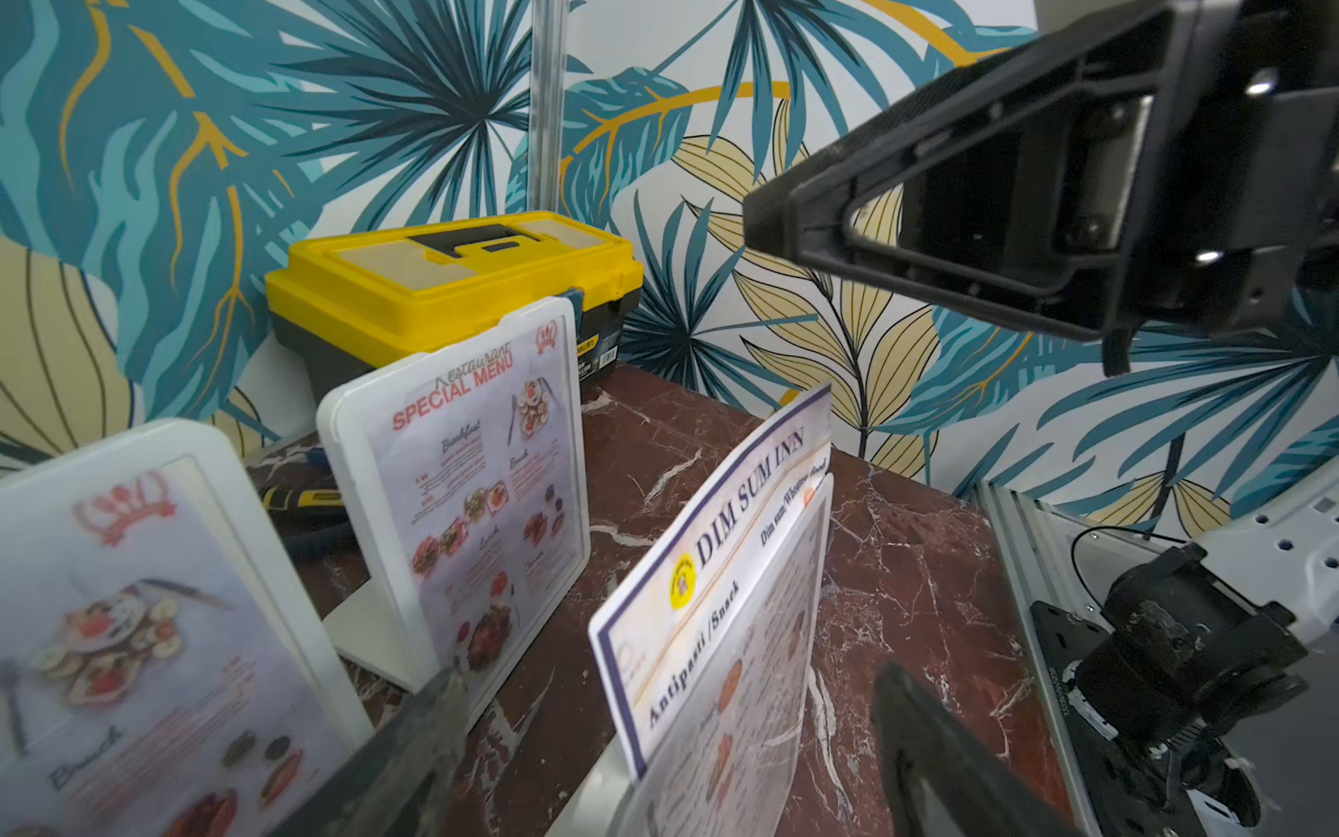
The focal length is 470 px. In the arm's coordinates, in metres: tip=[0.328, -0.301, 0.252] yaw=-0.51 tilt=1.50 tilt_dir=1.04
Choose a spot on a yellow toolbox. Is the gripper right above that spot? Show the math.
Yellow toolbox: at (374, 298)
Where the gripper would land: (651, 736)
Offset right in the image ≈ -0.207 m
Offset up in the image ≈ 0.280 m
Image right, in the arm's axes = (cos(yaw), sin(yaw)) = (cos(-0.51), sin(-0.51)) = (0.873, -0.488)
Image up, in the arm's axes = (-sin(yaw), cos(yaw)) = (0.488, 0.873)
Move = offset right × image right + offset up × image up = -0.207 × (0.873, -0.488) + 0.280 × (0.488, 0.873) = (-0.044, 0.345) m
Goal = tip + move = (0.328, -0.301) + (-0.044, 0.345) = (0.284, 0.044) m
Length of the move = √((-0.044)² + 0.345²) = 0.348 m
Lined up (within 0.02 m)? 0.348 ≥ 0.02, so no
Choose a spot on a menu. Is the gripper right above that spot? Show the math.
Menu: at (662, 626)
Where the gripper would land: (651, 736)
Offset right in the image ≈ 0.000 m
Offset up in the image ≈ 0.015 m
Image right, in the arm's axes = (cos(yaw), sin(yaw)) = (cos(-0.51), sin(-0.51)) = (0.873, -0.488)
Image up, in the arm's axes = (-sin(yaw), cos(yaw)) = (0.488, 0.873)
Move = offset right × image right + offset up × image up = 0.000 × (0.873, -0.488) + 0.015 × (0.488, 0.873) = (0.007, 0.013) m
Goal = tip + move = (0.328, -0.301) + (0.007, 0.013) = (0.335, -0.288) m
Length of the move = √(0.007² + 0.013²) = 0.015 m
Lined up (within 0.02 m)? 0.015 < 0.02, so yes
